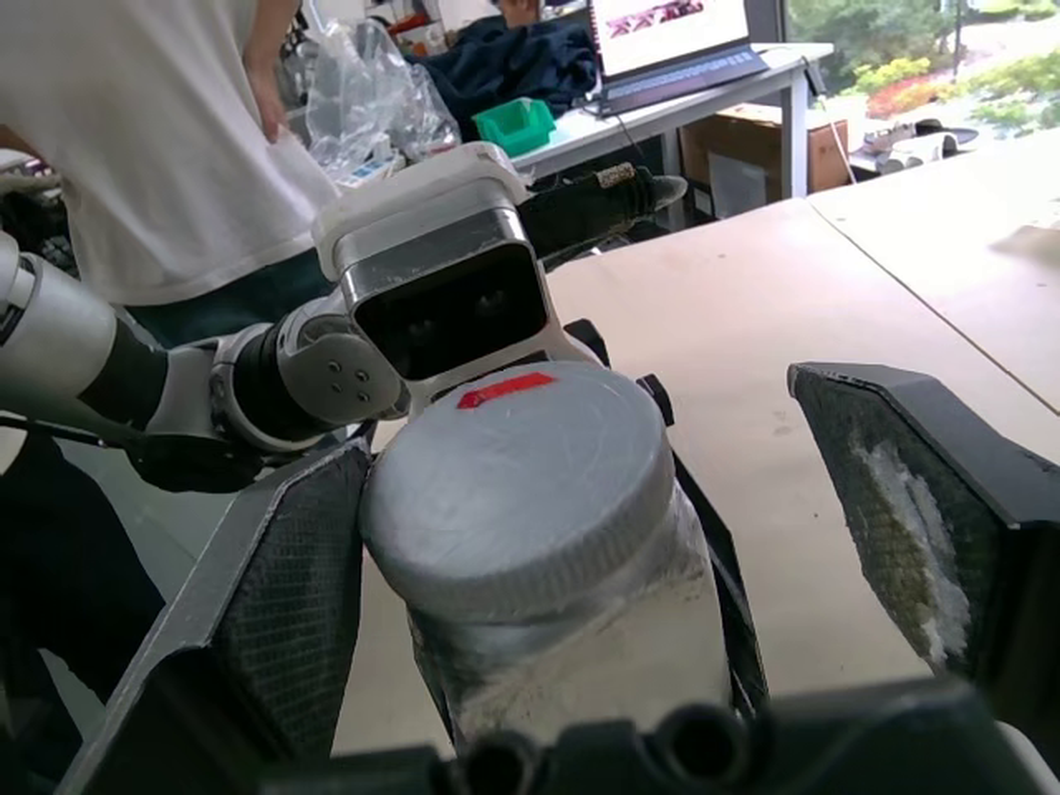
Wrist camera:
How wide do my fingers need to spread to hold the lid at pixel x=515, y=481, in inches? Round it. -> around 2 in
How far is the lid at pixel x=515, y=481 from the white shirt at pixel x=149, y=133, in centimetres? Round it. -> around 109 cm
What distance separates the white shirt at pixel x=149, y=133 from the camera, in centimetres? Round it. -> around 95 cm
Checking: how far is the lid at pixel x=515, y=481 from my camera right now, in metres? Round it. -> around 0.09 m
